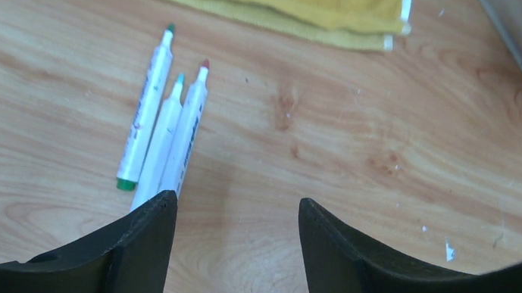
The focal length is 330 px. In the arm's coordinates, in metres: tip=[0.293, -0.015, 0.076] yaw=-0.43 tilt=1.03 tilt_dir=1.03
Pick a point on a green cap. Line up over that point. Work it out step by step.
Green cap: at (126, 185)
Going straight down, the gripper lands at: (218, 204)
Gap right in the picture ≈ -0.058 m
Gap up in the picture ≈ 0.010 m
Picture right, in the arm's axes = (cos(yaw), sin(yaw)) = (cos(-0.43), sin(-0.43)) = (0.909, -0.417)
Picture up, in the arm's axes = (-sin(yaw), cos(yaw)) = (0.417, 0.909)
Move = gap right * picture right + gap up * picture up = -0.058 * (0.909, -0.417) + 0.010 * (0.417, 0.909) = (-0.049, 0.033) m
Target = tip + move = (0.293, -0.015) + (-0.049, 0.033) = (0.244, 0.018) m
Distance to move = sqrt((-0.049)^2 + 0.033^2) = 0.059 m
Already lined up (within 0.02 m)? 0.059 >= 0.02, so no
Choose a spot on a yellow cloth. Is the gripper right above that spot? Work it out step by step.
Yellow cloth: at (262, 1)
Going straight down, the gripper lands at: (218, 204)
Gap right in the picture ≈ 0.023 m
Gap up in the picture ≈ 0.135 m
Picture right, in the arm's axes = (cos(yaw), sin(yaw)) = (cos(-0.43), sin(-0.43)) = (0.909, -0.417)
Picture up, in the arm's axes = (-sin(yaw), cos(yaw)) = (0.417, 0.909)
Move = gap right * picture right + gap up * picture up = 0.023 * (0.909, -0.417) + 0.135 * (0.417, 0.909) = (0.077, 0.113) m
Target = tip + move = (0.293, -0.015) + (0.077, 0.113) = (0.370, 0.098) m
Distance to move = sqrt(0.077^2 + 0.113^2) = 0.137 m
Lined up (within 0.02 m)? 0.137 >= 0.02, so no
